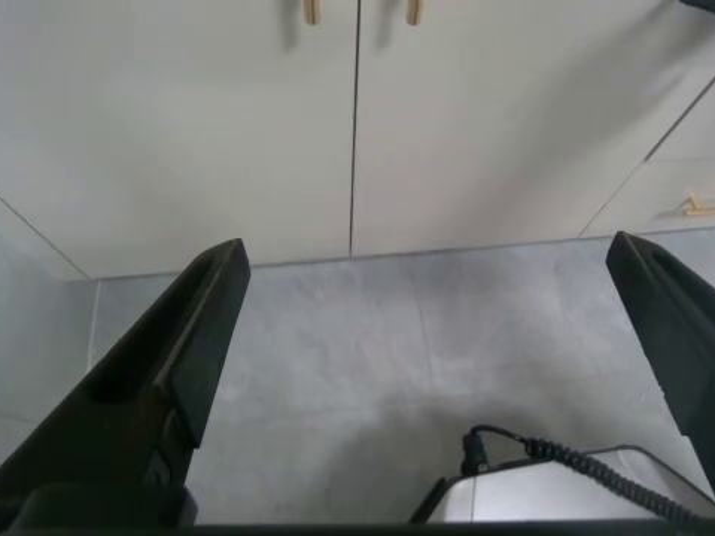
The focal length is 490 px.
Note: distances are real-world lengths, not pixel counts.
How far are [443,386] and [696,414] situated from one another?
28.68 inches

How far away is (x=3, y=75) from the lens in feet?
1.348

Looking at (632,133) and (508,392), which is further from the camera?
(508,392)

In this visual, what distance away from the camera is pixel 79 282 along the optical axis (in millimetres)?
766

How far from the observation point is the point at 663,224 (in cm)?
84.0

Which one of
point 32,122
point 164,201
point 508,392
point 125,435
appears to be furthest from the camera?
point 508,392

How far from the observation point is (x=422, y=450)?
0.744 metres

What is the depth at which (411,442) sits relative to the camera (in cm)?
74.9

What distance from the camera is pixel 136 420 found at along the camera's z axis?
3.14 inches

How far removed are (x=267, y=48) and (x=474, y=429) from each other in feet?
1.947

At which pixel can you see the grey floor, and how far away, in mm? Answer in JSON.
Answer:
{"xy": [365, 358], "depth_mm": 812}

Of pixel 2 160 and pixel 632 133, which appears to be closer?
pixel 2 160

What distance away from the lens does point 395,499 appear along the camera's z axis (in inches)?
27.98

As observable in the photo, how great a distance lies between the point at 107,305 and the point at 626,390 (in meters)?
0.878

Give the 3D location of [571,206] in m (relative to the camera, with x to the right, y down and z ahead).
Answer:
(0.336, -0.098, 0.743)

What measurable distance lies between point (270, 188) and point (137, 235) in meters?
0.189

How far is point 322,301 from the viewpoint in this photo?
85.7cm

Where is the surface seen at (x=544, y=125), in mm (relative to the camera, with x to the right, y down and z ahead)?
(221, -168, 561)
